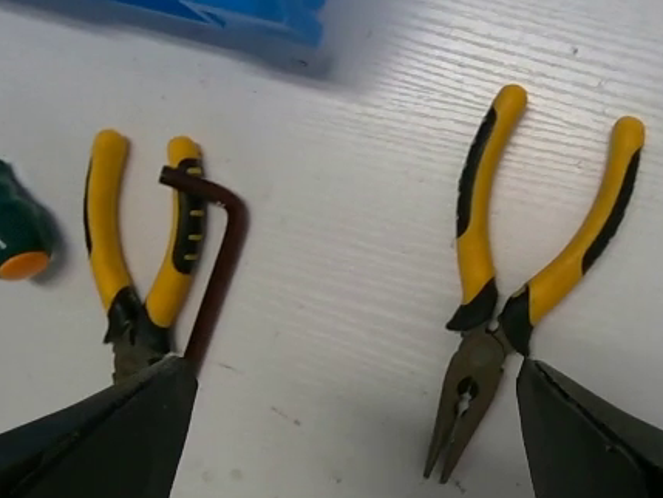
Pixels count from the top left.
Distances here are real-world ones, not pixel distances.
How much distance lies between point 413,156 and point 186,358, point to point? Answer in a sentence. My estimate is 13.8 cm.
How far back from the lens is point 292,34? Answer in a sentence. The depth is 22.4 cm.
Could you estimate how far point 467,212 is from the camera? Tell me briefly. Approximately 23.0 cm.
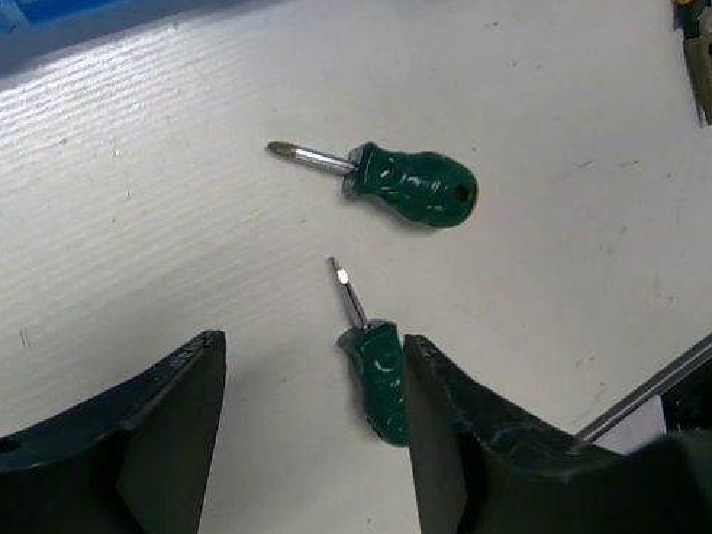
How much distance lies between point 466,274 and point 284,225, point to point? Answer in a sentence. My estimate is 10.5 cm.
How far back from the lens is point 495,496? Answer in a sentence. The depth is 6.1 cm.
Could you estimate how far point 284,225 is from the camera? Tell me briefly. Approximately 25.8 cm.
